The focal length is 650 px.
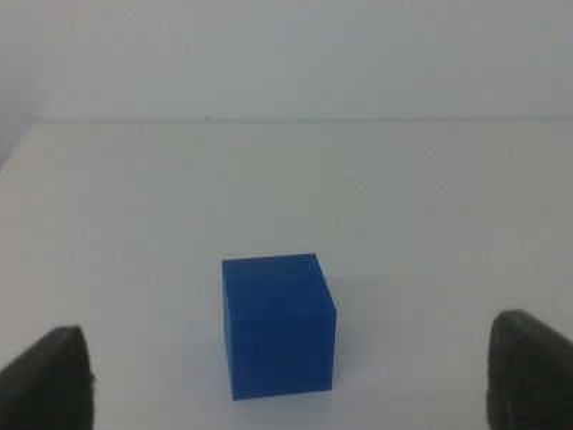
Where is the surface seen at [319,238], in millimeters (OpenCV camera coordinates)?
(23, 17, 463)

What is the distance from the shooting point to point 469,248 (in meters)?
0.45

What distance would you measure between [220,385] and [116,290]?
108 millimetres

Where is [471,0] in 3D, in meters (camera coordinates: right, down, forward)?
(0.165, -0.192, 0.587)

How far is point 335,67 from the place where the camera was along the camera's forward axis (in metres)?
0.61

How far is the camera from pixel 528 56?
617mm

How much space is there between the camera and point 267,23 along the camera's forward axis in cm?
59.0

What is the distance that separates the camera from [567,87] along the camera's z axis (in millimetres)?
635

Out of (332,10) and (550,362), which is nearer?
(550,362)

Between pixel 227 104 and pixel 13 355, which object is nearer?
pixel 13 355

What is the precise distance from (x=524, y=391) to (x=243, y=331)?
21.2 centimetres

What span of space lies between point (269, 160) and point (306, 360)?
0.28 metres

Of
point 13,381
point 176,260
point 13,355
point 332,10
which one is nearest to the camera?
point 13,381

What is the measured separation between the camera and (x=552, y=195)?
0.52 m

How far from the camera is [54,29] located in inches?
23.06

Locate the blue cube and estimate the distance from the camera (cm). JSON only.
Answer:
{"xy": [277, 321], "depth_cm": 30.7}

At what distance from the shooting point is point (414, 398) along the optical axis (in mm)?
335

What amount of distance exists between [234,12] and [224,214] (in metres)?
0.20
